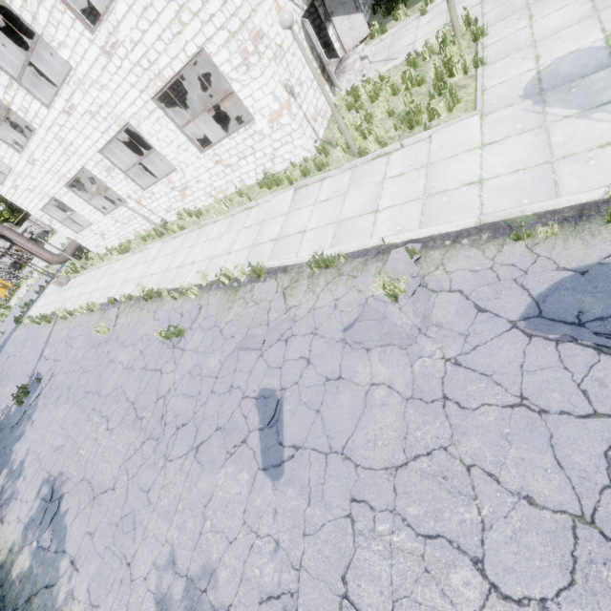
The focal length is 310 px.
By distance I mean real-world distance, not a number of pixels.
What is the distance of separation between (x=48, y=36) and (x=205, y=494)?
13164 mm

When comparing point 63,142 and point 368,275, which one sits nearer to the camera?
point 368,275

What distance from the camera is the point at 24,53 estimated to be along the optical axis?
61.4ft

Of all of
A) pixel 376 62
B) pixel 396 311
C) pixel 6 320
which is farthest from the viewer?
pixel 6 320

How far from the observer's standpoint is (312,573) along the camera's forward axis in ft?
12.1

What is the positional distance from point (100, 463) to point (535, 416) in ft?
29.8

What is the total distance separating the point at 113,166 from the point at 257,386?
12.7 m

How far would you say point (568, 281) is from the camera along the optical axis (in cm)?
381

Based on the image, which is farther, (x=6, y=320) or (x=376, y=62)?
(x=6, y=320)

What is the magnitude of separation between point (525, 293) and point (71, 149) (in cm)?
1682

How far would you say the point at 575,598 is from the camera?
2.55 meters

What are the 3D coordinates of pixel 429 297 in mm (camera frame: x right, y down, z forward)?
(1911, -125, 4723)

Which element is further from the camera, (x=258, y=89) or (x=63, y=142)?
(x=63, y=142)

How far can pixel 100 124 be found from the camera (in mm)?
11312

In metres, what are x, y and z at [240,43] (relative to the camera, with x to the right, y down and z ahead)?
(-1.68, -6.72, 7.84)

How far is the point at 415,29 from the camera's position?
10836mm

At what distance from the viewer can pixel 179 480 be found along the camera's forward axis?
5781 mm

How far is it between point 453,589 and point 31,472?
477 inches

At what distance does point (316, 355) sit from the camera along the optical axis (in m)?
5.50

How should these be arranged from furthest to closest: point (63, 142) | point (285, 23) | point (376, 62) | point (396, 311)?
point (63, 142) → point (376, 62) → point (285, 23) → point (396, 311)

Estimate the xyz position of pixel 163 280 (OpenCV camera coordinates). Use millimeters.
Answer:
(-5442, -971, 11727)

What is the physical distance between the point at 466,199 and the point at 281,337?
170 inches

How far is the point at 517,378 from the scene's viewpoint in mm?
3600
